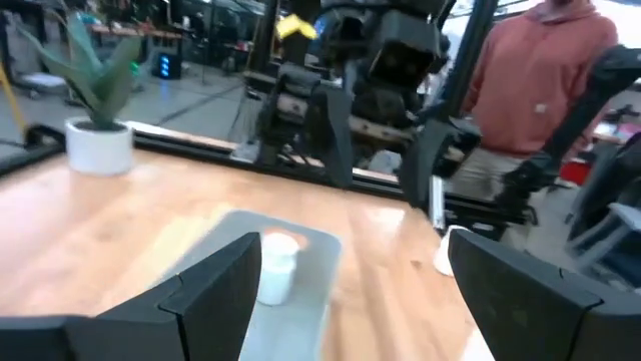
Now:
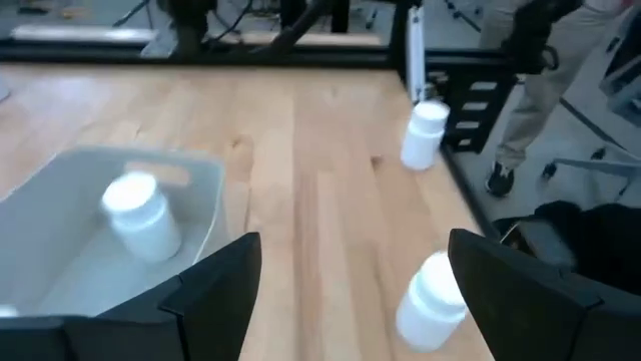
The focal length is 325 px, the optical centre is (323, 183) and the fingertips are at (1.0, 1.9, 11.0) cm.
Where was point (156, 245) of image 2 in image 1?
[277, 291]
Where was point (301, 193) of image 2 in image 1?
[368, 279]
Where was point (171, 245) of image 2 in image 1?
[283, 295]
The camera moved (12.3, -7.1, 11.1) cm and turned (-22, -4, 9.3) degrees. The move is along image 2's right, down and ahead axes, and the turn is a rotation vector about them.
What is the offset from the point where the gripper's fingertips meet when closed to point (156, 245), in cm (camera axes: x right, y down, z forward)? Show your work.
Match in image 1: (277, 291)
Lens distortion: small
Without the rotation = (277, 291) rotated by (22, 4, -9.3) degrees = (309, 166)
Shift in x = 309 - 156 = 153 px
Pixels from centre = 309 - 323 = -14 px
Depth = (focal length × move right - pixels from centre × move ahead) / shift = (325 × 12.3 - (-14) × 11.1) / 153 = (3997.5 - (-155.4)) / 153 = 4152.9 / 153 = 27.1 cm
Right of the camera = (x - centre x) × depth / focal length = (156 - 323) × 27.1 / 325 = -13.9 cm
Down from the camera = (y - centre y) × depth / focal length = (245 - 183) × 27.1 / 325 = 5.2 cm
From the fingertips = (right, down, depth) - fingertips = (-13.9, 5.2, 27.1) - (1.0, 1.9, 11.0) = (-14.9, 3.3, 16.1) cm
If I closed now, would that point be between the fingertips? no
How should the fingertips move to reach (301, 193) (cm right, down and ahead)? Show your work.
Match in image 1: (368, 279)
Lens distortion: small
Without the rotation = (368, 279) rotated by (22, 4, -9.3) degrees = (394, 142)
Shift in x = 394 - 301 = 93 px
Pixels from centre = 394 - 323 = 71 px
Depth = (focal length × move right - pixels from centre × move ahead) / shift = (325 × 12.3 - 71 × 11.1) / 93 = (3997.5 - 788.1) / 93 = 3209.4 / 93 = 34.5 cm
Right of the camera = (x - centre x) × depth / focal length = (301 - 323) × 34.5 / 325 = -2.3 cm
Down from the camera = (y - centre y) × depth / focal length = (193 - 183) × 34.5 / 325 = 1.1 cm
From the fingertips = (right, down, depth) - fingertips = (-2.3, 1.1, 34.5) - (1.0, 1.9, 11.0) = (-3.3, -0.8, 23.5) cm
If I closed now, would that point be between the fingertips? no
